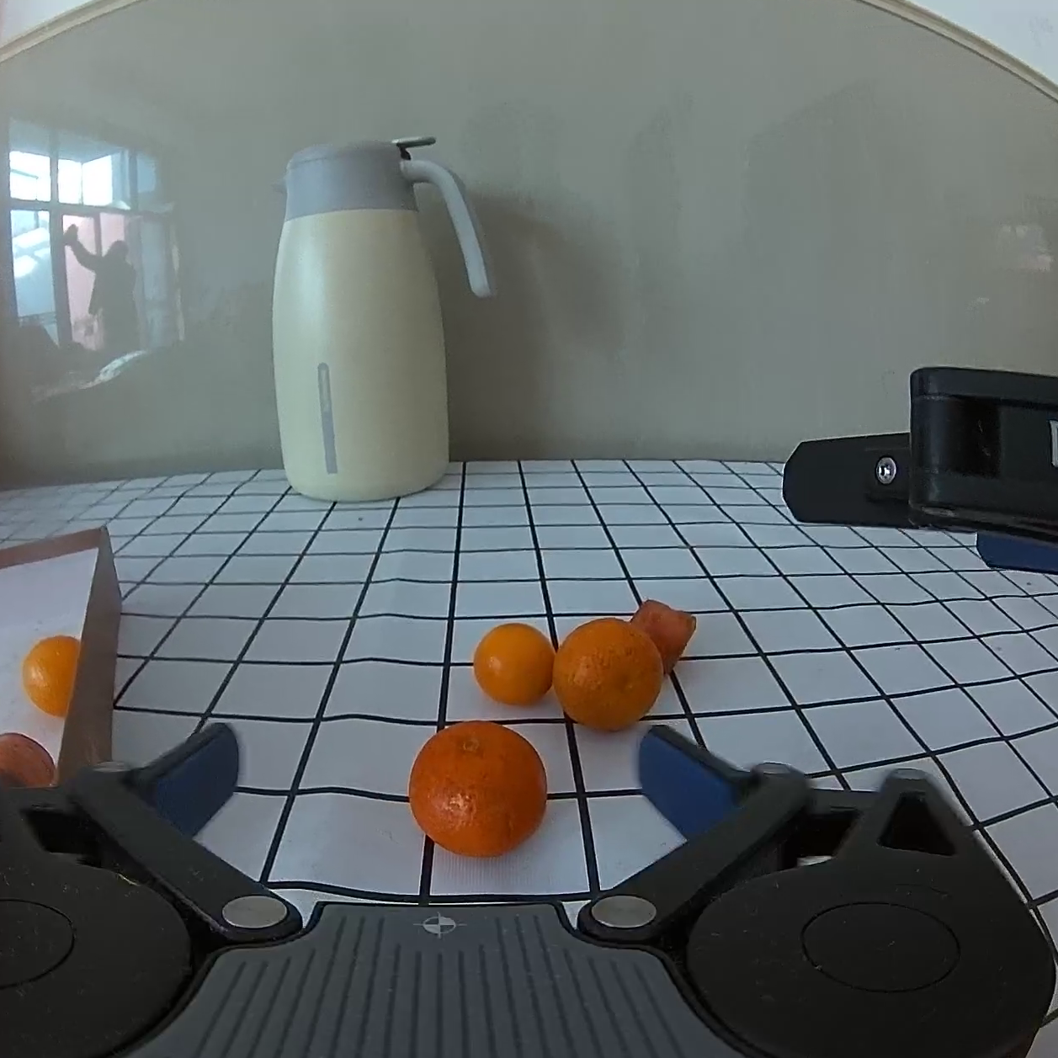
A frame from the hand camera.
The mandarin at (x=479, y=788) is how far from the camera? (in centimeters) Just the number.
16.0
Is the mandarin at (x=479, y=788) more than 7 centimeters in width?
No
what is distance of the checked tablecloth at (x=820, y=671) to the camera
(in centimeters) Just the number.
23.9
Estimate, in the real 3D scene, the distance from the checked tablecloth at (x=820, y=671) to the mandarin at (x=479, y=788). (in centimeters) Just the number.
17.6
